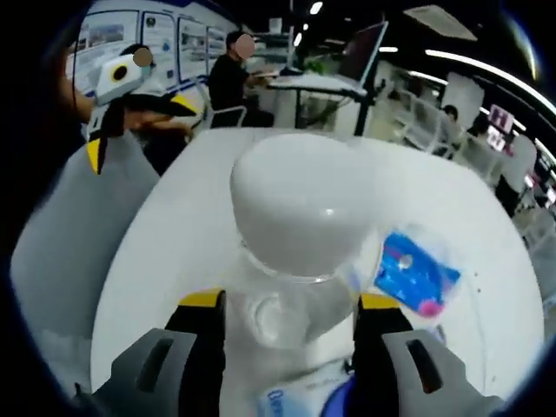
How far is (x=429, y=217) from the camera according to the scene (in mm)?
278

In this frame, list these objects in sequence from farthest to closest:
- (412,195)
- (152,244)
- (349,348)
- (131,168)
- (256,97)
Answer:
1. (256,97)
2. (412,195)
3. (131,168)
4. (152,244)
5. (349,348)

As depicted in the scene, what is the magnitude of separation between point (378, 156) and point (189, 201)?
443 mm

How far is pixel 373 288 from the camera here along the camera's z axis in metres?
0.188

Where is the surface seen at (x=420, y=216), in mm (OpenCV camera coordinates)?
(250, 9, 278)

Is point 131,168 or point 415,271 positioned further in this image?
point 131,168

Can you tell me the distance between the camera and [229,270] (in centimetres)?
19.8

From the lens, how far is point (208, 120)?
1.347 metres

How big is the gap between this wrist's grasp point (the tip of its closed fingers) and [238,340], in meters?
0.094

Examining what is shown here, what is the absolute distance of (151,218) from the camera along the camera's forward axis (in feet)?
0.789

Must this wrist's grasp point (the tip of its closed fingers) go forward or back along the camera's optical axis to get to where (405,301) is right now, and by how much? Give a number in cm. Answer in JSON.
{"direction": "forward", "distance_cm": 4.2}

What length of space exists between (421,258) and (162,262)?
1.096ft

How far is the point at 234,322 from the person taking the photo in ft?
0.513

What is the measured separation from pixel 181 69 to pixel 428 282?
2855mm

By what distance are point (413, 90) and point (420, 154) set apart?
235.6 cm

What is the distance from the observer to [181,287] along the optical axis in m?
0.174

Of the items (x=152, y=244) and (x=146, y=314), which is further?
(x=152, y=244)

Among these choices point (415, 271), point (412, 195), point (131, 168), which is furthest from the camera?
point (412, 195)

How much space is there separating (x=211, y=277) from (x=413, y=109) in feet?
7.485

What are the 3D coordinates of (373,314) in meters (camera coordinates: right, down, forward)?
(0.042, 0.049, 0.071)

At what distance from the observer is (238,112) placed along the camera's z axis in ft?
4.381

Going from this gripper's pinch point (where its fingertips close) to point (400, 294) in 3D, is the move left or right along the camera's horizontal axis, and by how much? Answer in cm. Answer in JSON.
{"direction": "right", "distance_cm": 12.7}

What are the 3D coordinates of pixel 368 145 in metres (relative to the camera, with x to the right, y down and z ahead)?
(0.235, -0.190, 0.467)

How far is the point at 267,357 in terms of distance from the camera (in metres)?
0.134

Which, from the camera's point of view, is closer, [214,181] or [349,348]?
[349,348]

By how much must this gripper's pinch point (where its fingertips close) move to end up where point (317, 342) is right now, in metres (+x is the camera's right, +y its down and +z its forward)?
(0.019, 0.074, 0.018)

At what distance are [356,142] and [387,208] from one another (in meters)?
0.265
